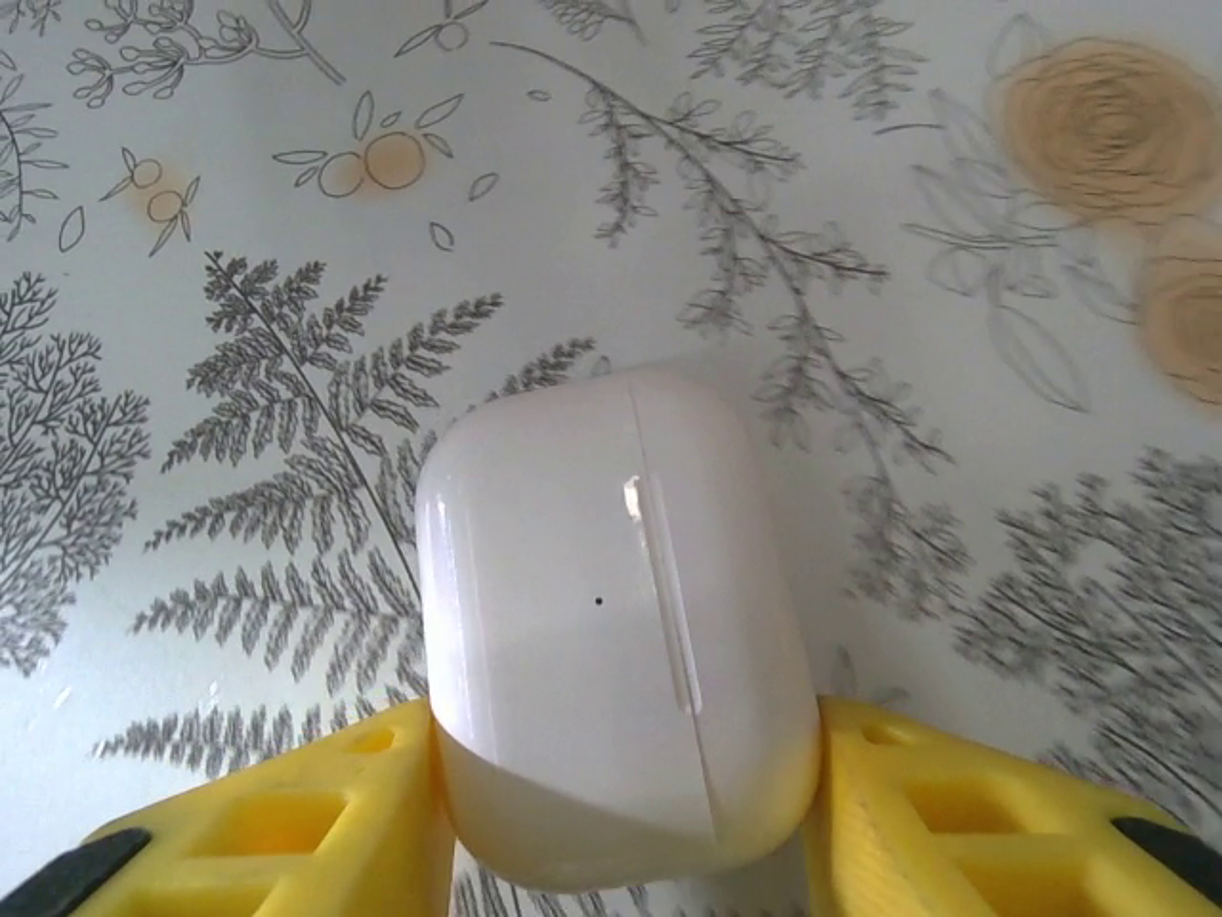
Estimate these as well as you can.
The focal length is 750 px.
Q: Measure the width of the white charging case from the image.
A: 4.2 centimetres
